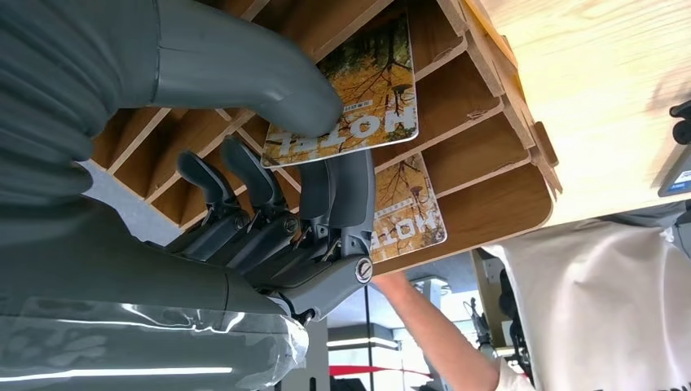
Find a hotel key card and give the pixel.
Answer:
(359, 90)

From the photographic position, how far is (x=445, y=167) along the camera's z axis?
178 mm

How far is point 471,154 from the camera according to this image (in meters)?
0.17

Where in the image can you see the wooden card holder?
(481, 122)

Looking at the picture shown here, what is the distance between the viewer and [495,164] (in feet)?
0.53

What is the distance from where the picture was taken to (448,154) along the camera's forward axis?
0.18m
